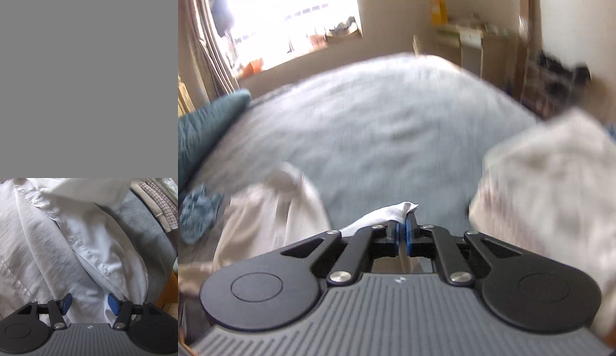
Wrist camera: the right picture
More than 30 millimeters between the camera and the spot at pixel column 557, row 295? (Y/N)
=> Y.
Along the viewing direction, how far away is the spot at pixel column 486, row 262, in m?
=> 0.068 meters.
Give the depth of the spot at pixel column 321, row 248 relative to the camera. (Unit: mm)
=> 77 millimeters.
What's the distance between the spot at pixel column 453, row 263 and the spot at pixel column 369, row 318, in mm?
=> 37 millimeters.
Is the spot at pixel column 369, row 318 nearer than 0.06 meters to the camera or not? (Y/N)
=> Y.
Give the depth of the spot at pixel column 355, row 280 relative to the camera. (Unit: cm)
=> 6.1 centimeters.
